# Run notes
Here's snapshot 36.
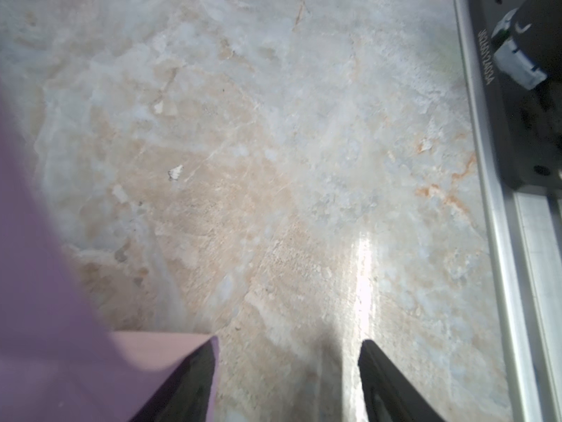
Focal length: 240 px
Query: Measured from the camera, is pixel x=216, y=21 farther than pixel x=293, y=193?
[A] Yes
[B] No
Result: A
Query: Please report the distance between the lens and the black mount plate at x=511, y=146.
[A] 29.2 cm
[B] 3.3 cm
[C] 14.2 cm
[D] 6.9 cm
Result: C
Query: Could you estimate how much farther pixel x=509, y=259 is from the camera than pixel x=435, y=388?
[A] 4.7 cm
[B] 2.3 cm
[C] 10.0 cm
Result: B
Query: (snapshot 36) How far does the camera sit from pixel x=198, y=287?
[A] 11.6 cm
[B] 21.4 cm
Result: A
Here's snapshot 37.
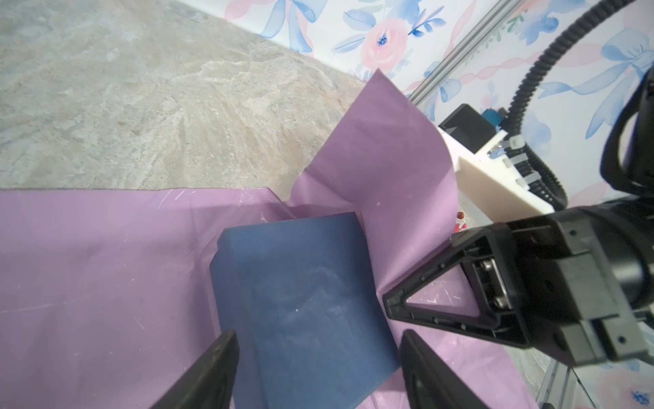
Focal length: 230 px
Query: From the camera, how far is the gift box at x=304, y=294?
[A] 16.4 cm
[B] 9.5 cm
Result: A
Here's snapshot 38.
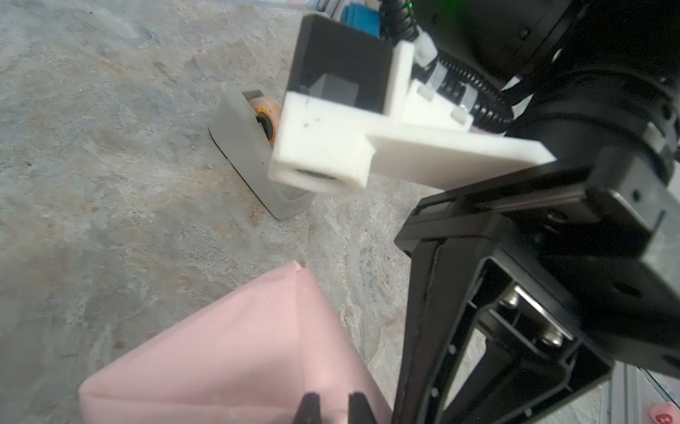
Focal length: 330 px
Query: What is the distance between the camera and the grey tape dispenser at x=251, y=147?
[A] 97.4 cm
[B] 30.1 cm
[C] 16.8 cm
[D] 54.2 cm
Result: B
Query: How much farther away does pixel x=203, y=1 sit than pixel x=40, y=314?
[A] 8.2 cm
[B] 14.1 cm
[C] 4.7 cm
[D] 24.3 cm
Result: D
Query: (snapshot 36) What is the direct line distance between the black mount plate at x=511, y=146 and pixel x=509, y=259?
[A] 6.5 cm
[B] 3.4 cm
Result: A
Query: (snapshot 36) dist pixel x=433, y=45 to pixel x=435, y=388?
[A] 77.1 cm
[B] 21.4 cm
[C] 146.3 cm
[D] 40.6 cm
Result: B
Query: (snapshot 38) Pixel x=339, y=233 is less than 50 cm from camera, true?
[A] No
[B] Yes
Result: B
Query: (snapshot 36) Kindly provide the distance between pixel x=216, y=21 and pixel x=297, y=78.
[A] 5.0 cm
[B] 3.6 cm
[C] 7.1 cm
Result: C
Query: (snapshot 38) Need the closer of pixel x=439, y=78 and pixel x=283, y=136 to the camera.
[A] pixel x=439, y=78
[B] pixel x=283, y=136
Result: B
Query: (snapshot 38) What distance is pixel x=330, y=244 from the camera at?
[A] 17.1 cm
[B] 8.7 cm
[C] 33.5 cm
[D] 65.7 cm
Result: C
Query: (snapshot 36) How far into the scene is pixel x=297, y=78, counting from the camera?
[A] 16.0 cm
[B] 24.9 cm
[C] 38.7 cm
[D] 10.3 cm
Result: A
